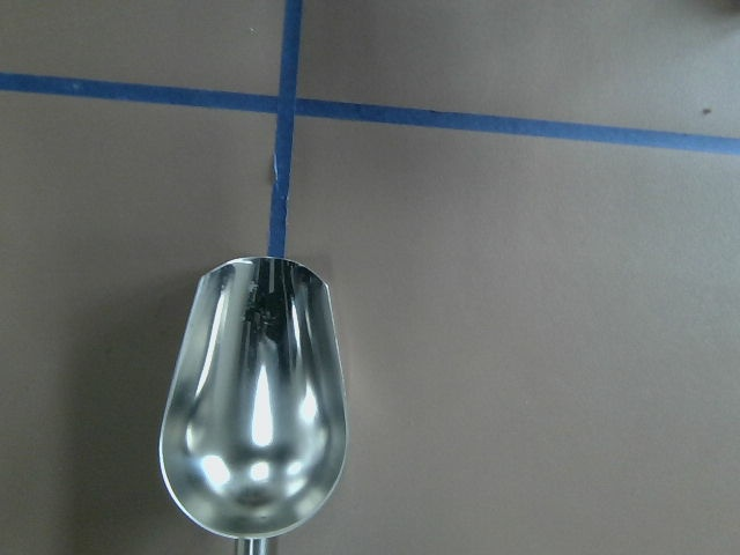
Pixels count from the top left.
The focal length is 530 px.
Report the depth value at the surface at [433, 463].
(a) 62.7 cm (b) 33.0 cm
b
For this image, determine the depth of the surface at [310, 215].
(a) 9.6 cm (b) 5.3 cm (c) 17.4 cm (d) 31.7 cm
d
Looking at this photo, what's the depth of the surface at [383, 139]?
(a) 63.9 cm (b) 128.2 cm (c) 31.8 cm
c
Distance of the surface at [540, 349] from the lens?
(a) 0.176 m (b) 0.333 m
b
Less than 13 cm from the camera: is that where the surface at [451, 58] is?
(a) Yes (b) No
b
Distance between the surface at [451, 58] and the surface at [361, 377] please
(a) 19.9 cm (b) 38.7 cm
a
